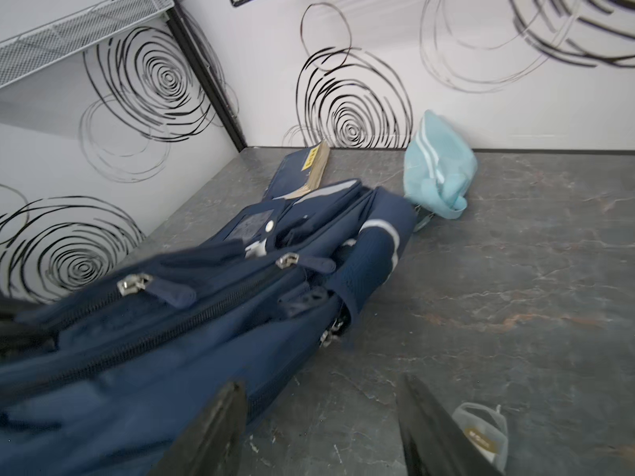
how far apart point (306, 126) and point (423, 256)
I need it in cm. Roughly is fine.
51
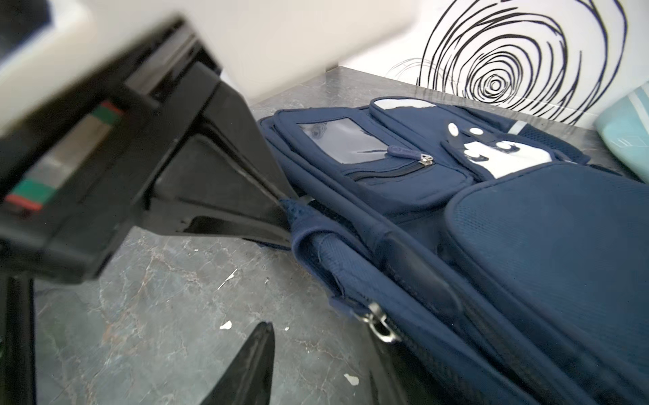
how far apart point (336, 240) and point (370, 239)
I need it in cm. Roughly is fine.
2
